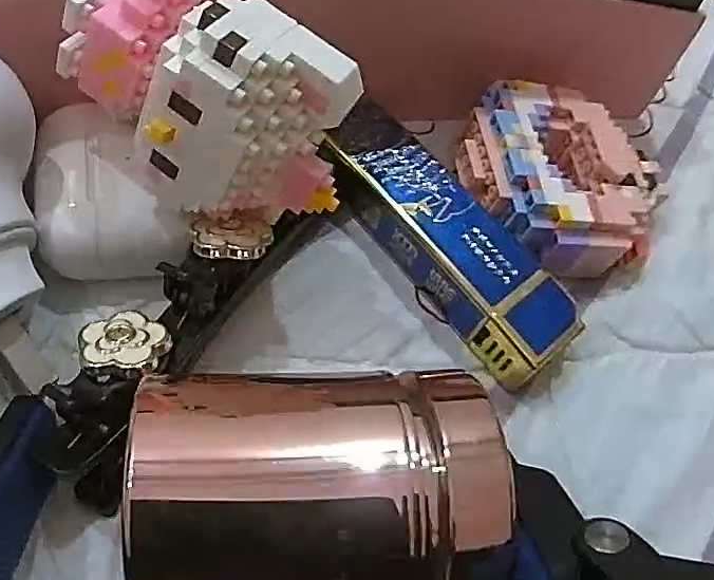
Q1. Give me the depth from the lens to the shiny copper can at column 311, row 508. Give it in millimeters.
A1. Roughly 83 millimeters

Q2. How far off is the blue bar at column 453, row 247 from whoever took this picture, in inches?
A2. Roughly 6 inches

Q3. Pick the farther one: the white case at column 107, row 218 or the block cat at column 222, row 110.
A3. The white case

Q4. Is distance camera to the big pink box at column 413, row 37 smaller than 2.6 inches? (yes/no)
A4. No

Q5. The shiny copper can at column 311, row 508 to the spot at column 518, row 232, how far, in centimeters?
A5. Roughly 9 centimeters

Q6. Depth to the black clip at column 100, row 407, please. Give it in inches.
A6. Roughly 4 inches

